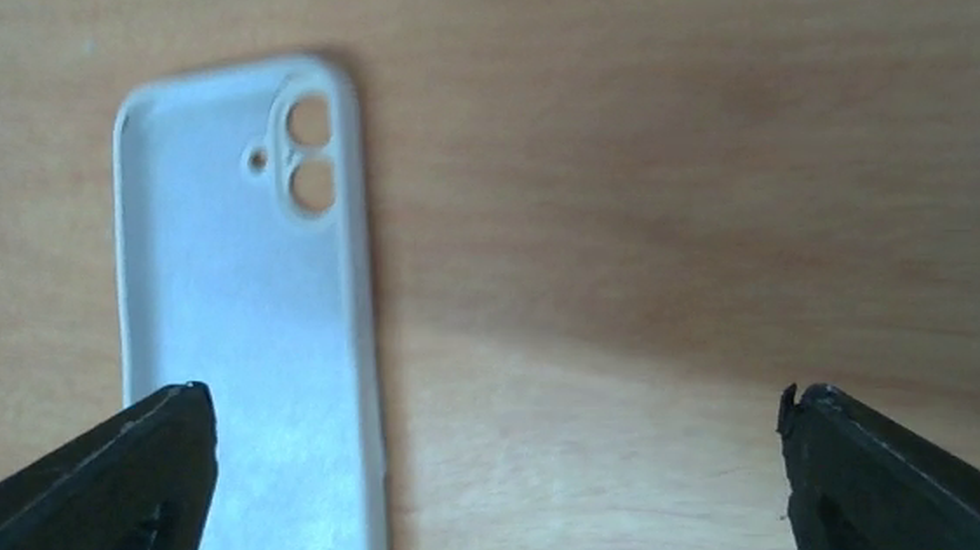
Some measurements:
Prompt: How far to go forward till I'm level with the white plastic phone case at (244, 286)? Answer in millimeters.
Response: Approximately 89 millimeters.

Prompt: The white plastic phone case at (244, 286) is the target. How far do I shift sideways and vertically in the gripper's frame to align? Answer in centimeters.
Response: Left by 7.1 centimeters, down by 3.8 centimeters.

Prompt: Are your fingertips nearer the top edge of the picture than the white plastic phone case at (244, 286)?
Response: No.

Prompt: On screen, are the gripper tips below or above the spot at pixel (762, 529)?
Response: Above.

